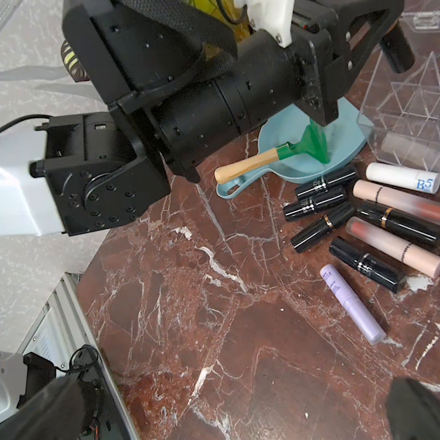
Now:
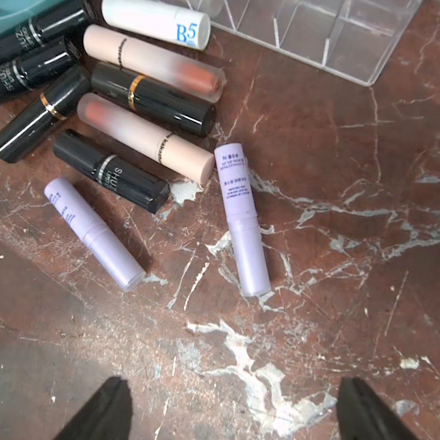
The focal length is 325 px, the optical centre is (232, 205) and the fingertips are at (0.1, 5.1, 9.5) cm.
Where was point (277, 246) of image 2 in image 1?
out of view
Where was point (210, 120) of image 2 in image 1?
out of view
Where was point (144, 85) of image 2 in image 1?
[393, 213]
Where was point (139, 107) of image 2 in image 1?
[388, 226]
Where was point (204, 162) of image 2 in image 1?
[437, 263]
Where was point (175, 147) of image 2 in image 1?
[414, 252]
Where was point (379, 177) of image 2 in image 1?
out of view
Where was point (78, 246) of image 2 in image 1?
[334, 310]
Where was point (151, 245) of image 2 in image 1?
[389, 317]
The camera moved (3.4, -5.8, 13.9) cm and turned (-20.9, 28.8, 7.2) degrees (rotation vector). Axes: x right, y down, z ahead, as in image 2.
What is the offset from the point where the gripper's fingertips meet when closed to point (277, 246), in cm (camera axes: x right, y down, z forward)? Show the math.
In image 1: out of view, so can't triangulate
Estimated depth ~ 19.4 cm
Right of the camera = (x - centre x) * depth / focal length = (277 - 232) * 19.4 / 325 = 2.7 cm
Down from the camera = (y - centre y) * depth / focal length = (246 - 205) * 19.4 / 325 = 2.4 cm
From the fingertips = (right, down, depth) - fingertips = (2.7, 2.4, 19.4) - (0.1, 5.1, 9.5) = (2.6, -2.7, 9.9) cm
Would closing now pinch that exact spot? no
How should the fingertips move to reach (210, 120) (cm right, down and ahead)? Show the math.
In image 1: out of view, so can't triangulate
Estimated depth ~ 19.7 cm
Right of the camera ~ -1.3 cm
Down from the camera ~ -4.8 cm
From the fingertips = (right, down, depth) - fingertips = (-1.3, -4.8, 19.7) - (0.1, 5.1, 9.5) = (-1.4, -9.9, 10.2) cm
Would closing now pinch that exact spot? no
